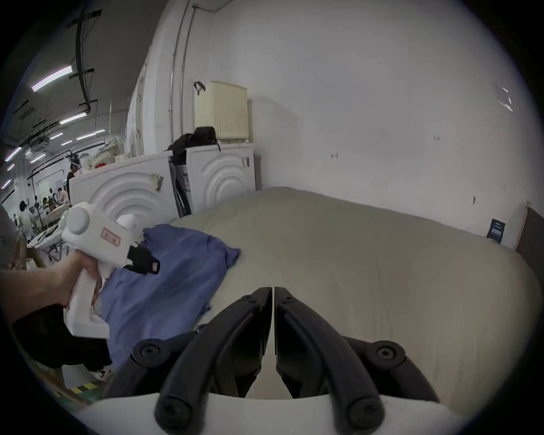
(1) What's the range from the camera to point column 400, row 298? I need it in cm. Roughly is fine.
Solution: Looks like 24cm.
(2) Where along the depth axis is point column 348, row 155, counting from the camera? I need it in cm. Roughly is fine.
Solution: Approximately 86cm.
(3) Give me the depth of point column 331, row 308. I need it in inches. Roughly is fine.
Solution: 10in from the camera.
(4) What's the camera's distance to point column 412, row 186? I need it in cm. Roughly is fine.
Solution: It's about 67cm away.
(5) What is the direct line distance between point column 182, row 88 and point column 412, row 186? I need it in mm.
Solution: Somewhere around 2194mm.
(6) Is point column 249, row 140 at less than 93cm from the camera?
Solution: no
